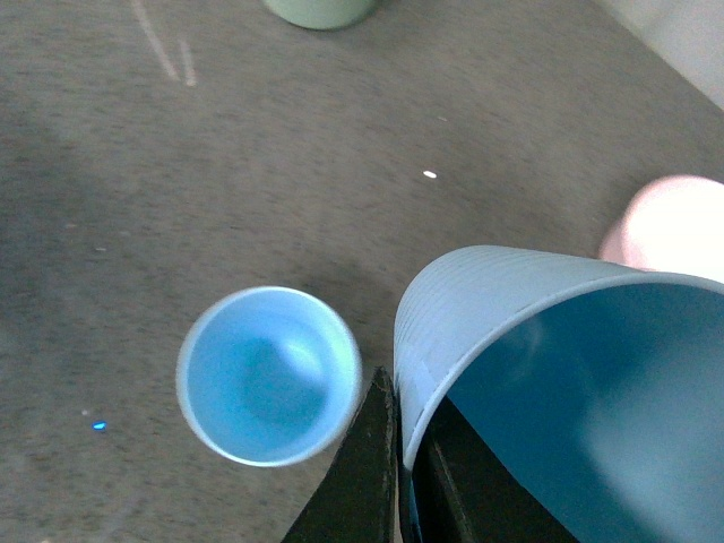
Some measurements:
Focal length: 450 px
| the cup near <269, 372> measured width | 7.7 centimeters |
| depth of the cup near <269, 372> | 26.8 centimeters |
